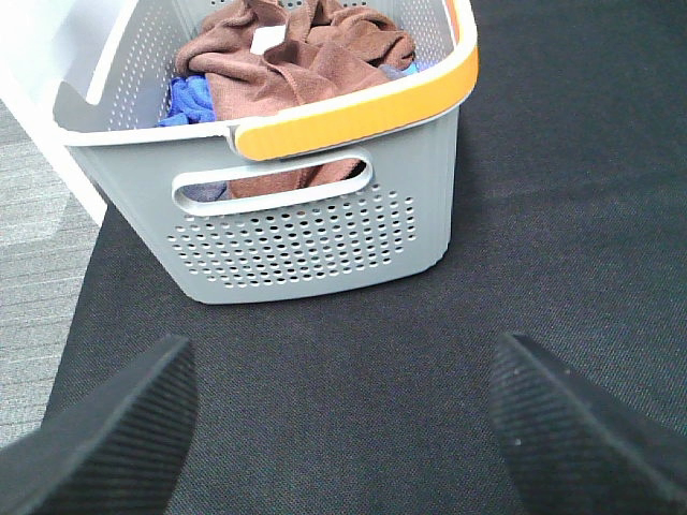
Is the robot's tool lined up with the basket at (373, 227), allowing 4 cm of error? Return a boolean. false
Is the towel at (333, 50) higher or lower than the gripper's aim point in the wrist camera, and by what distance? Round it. up by 6 cm
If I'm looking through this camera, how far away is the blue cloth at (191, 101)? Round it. approximately 50 cm
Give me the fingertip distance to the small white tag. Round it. approximately 43 cm
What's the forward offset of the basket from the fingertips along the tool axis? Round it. approximately 24 cm
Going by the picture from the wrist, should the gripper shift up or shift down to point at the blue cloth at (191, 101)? up
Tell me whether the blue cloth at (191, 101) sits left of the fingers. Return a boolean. true
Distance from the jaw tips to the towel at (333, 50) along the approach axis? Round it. approximately 44 cm
